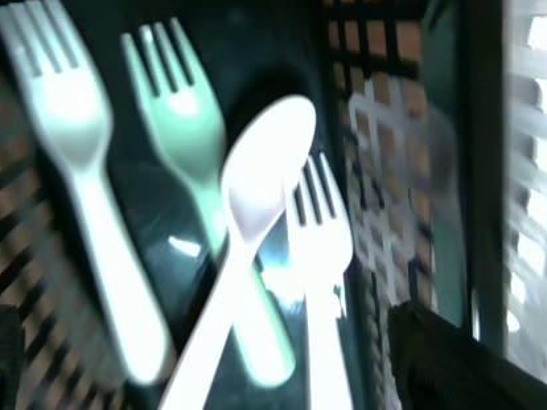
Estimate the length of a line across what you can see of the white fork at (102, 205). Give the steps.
True span ≈ 15.6 cm
Edges: (31, 1), (161, 373)
Apparent span = sqrt((161 - 31)^2 + (373 - 1)^2) = 394 px
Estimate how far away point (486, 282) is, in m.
0.09
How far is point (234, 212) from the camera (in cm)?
15.2
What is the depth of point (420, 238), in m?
0.11
